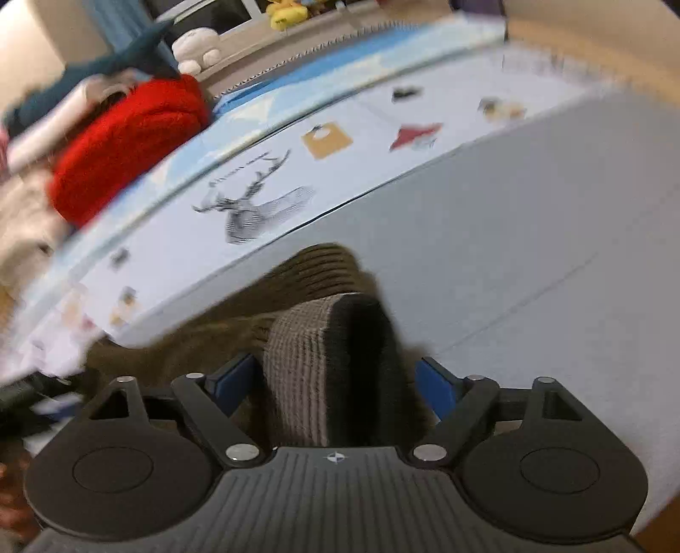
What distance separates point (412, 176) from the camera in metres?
0.317

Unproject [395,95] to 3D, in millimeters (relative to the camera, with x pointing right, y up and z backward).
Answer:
(100, 327, -470)

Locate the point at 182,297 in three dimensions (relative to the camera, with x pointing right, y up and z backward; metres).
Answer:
(-0.184, -0.015, -0.346)

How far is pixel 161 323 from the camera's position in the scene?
33.3cm

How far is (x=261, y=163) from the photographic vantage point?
0.482 metres

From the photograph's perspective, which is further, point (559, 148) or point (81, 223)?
point (81, 223)

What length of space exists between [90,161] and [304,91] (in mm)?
630

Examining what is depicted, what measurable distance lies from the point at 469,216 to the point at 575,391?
6.69 inches

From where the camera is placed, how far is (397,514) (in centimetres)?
4.1

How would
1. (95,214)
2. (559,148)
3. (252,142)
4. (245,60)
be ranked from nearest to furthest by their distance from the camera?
(559,148) → (252,142) → (95,214) → (245,60)

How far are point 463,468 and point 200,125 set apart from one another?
936 mm

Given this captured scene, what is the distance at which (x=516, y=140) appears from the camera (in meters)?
0.293

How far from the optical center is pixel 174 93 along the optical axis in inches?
27.48

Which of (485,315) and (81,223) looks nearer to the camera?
(485,315)

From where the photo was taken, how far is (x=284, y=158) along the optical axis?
0.462 m

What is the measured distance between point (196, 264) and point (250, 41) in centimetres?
122.7

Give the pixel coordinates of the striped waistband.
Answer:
[297,365]

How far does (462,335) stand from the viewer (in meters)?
0.198
